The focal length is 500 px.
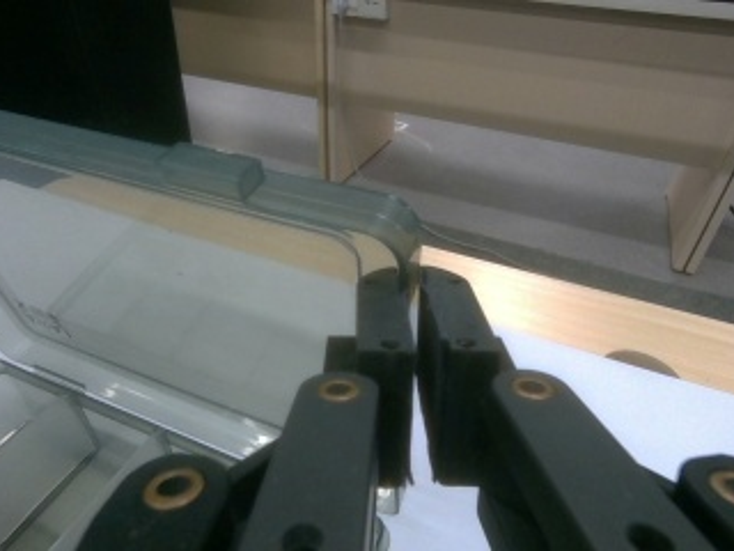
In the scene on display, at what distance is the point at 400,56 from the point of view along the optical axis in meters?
1.504

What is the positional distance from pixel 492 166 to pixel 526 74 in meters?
0.716

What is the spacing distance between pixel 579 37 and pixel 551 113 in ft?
0.695

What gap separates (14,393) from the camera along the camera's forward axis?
0.228m

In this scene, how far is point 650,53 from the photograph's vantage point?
1.258m

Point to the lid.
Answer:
(164, 276)

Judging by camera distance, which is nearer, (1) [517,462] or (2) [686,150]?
(1) [517,462]

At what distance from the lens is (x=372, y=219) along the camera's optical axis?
11.0cm

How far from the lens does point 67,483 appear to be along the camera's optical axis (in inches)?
8.77

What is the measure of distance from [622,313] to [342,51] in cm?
142.3

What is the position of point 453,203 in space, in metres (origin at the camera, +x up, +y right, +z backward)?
(0.267, 0.317, -1.845)

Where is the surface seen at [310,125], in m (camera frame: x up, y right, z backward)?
(0.714, -0.267, -2.368)

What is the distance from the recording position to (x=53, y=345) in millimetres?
241

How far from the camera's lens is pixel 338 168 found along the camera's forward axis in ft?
6.097

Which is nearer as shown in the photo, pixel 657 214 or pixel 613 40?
pixel 613 40

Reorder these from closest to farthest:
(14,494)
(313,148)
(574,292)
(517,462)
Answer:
(517,462)
(14,494)
(574,292)
(313,148)

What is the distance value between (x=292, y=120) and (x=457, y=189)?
93.8cm

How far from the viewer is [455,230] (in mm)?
1696
